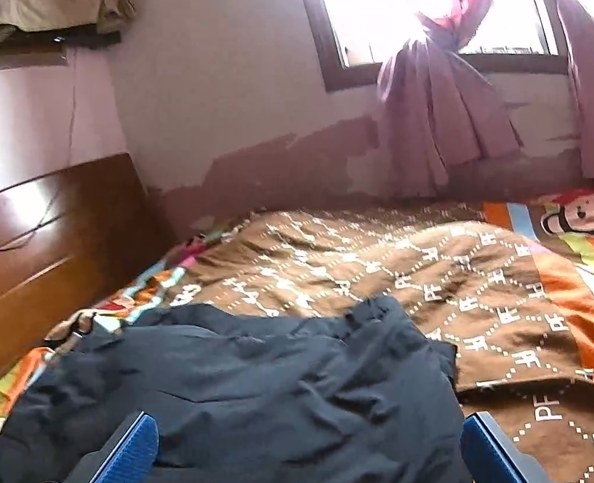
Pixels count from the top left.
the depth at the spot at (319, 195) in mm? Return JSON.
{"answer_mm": 1331}
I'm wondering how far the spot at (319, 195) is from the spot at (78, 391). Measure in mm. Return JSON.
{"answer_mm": 1128}
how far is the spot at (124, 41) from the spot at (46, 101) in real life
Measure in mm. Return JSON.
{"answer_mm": 481}
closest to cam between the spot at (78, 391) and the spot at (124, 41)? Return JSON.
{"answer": "spot at (78, 391)"}
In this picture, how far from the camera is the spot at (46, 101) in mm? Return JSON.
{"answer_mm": 1063}
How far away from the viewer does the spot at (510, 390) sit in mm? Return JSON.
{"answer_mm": 277}
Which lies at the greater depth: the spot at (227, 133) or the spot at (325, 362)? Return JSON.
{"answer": "spot at (227, 133)"}
